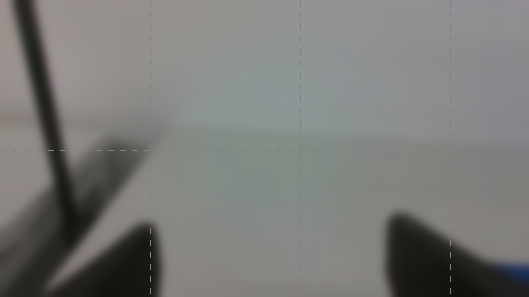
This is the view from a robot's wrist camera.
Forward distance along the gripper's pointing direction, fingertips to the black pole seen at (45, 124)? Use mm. 315
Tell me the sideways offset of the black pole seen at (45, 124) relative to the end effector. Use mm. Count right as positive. -255
